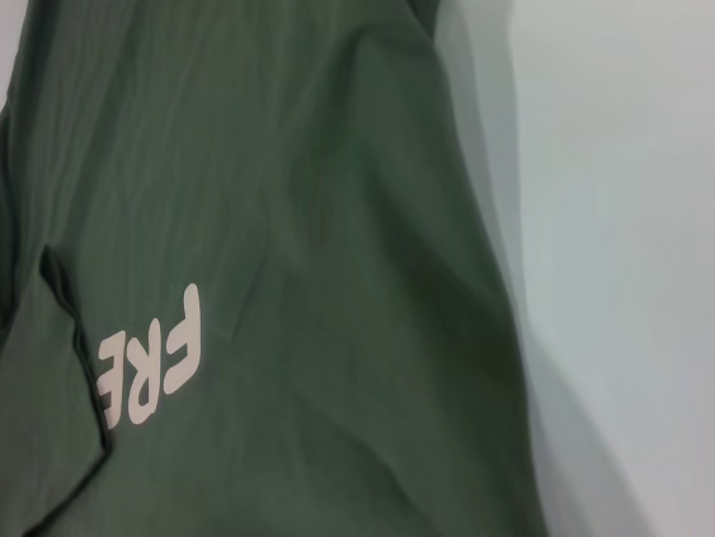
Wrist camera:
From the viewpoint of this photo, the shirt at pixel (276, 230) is 0.302 metres away.
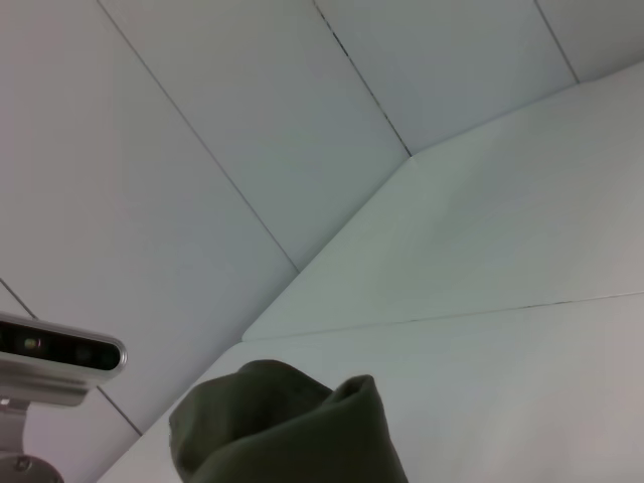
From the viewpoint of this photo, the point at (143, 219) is 0.971 metres away.
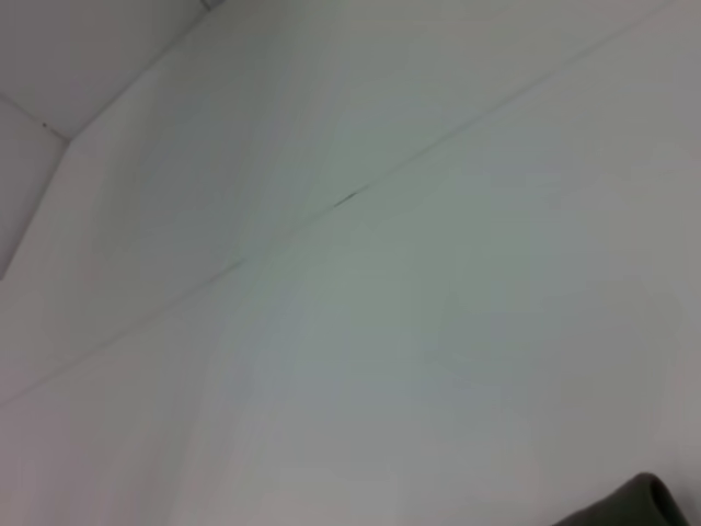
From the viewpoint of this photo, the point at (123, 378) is 0.519 metres away.
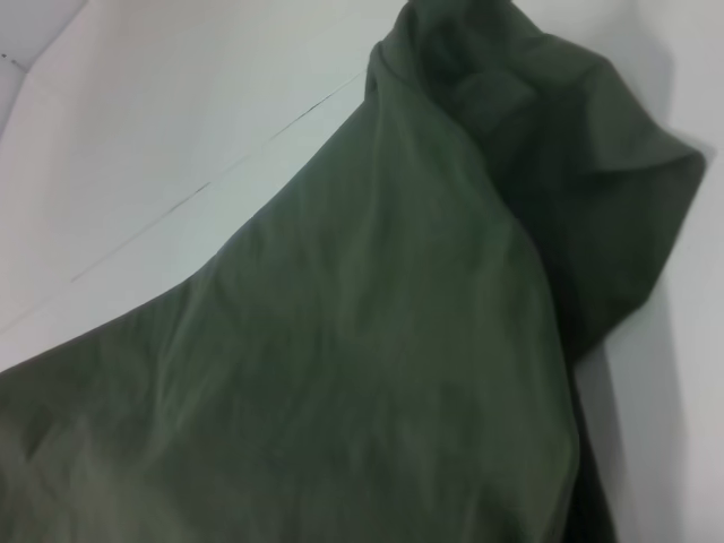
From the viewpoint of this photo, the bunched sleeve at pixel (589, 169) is 0.252 metres away.
